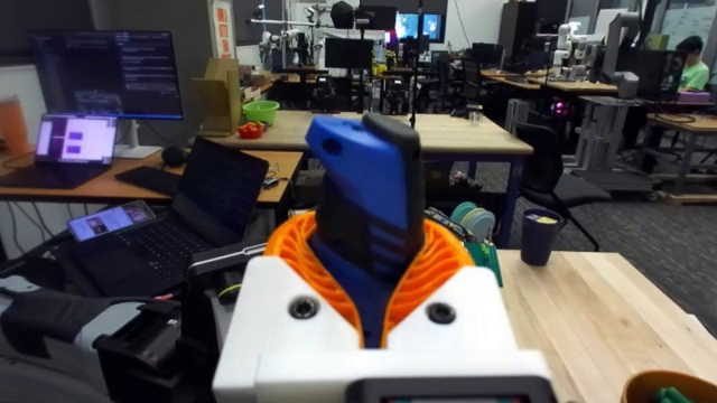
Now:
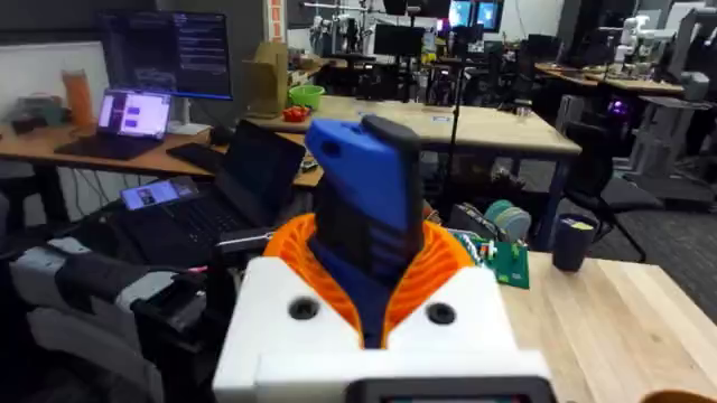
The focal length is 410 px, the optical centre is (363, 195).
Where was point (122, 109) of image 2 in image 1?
[63, 135]
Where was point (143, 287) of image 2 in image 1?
[107, 321]
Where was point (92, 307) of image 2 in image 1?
[47, 350]
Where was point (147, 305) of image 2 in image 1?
[112, 340]
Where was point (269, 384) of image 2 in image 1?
on the gripper
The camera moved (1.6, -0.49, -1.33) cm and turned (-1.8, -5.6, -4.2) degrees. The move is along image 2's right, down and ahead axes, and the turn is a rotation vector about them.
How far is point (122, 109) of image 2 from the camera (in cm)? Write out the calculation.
Match in image 1: (63, 135)
Lens distortion: small
Corrected for the turn = (63, 135) rotated by (1.8, 5.6, 4.2) degrees = (124, 107)
Parallax in x = 124 − 122 = 2 px, too small to triangulate
Depth by eye ≈ 164.2 cm
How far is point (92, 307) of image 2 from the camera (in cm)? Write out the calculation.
Match in image 1: (47, 350)
Lens distortion: small
Corrected for the turn = (47, 350) rotated by (1.8, 5.6, 4.2) degrees = (100, 305)
Parallax in x = 100 − 92 = 8 px, too small to triangulate
Depth by eye ≈ 38.2 cm
